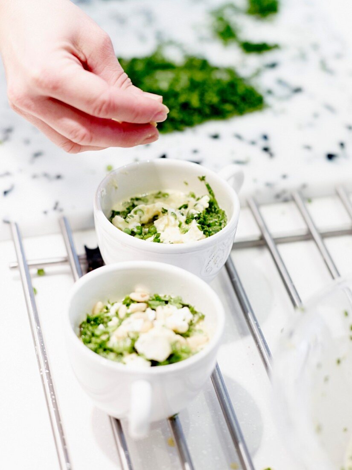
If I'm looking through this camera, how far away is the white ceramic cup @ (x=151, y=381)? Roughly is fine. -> 46 centimeters
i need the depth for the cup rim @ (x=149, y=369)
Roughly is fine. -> 46 centimeters
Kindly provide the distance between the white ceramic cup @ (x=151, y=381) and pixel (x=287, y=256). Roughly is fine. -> 21 centimeters
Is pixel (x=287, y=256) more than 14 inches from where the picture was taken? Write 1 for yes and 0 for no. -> 1
